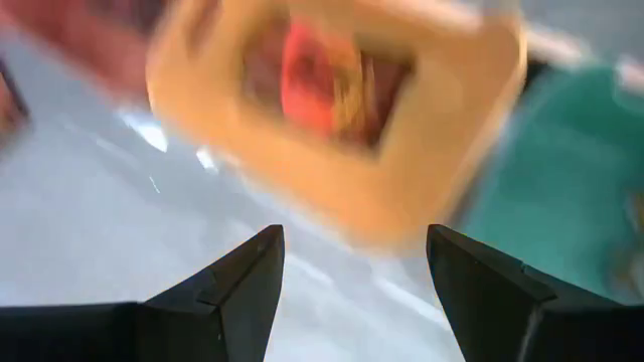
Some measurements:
From the viewpoint of this photo, the spot at pixel 18,235 is 13.7 inches away.
The Euclidean distance from the spot at pixel 618,229 to the spot at pixel 259,61 measures 11.1 inches.
The spot at pixel 148,269 has a depth from the camera of 12.0 inches.
Straight-line distance, the spot at pixel 486,238 to the spot at pixel 18,235: 18.1 inches.
The distance between the lens and the spot at pixel 486,238 is 9.2 inches.
